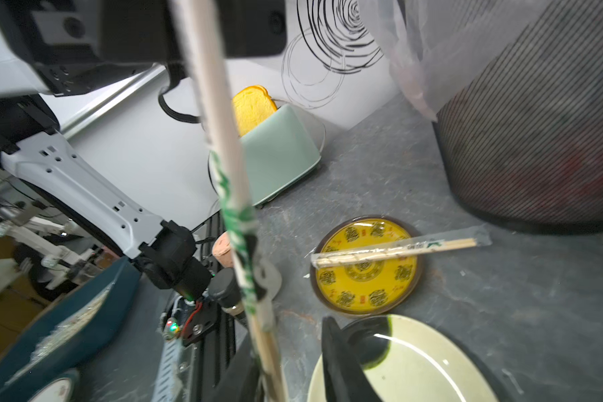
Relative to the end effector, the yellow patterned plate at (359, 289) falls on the right.
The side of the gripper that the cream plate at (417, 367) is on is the right.
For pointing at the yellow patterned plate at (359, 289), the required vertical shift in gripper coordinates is down.
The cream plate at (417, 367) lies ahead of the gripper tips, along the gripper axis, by 57 millimeters.
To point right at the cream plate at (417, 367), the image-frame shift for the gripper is down.
